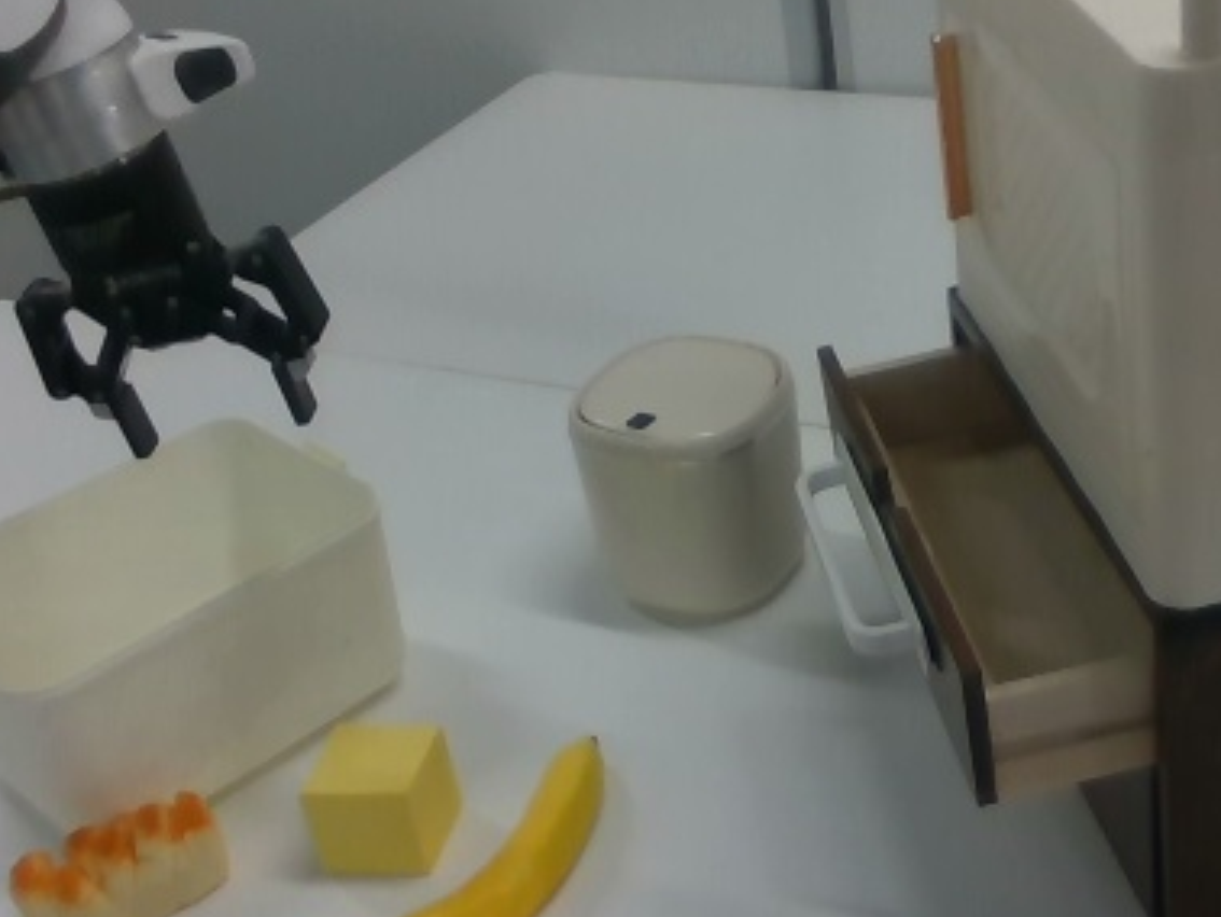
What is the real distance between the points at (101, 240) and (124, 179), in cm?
3.2
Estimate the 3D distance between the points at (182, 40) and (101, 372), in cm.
18.2
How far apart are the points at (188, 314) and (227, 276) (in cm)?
2.8
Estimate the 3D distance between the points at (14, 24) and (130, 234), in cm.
14.0
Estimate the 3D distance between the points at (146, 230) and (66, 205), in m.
0.039
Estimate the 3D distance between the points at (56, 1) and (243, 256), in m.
0.167
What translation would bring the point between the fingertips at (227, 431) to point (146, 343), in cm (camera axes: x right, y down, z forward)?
-3.1, -4.3, -4.2
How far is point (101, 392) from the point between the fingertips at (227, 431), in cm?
6.8
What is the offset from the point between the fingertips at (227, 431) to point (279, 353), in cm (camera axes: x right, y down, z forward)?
3.8, -3.8, -4.3
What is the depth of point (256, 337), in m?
1.012
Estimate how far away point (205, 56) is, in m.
0.961
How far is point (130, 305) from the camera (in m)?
0.997
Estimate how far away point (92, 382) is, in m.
1.031
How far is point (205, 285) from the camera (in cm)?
99.7
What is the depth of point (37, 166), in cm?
92.7
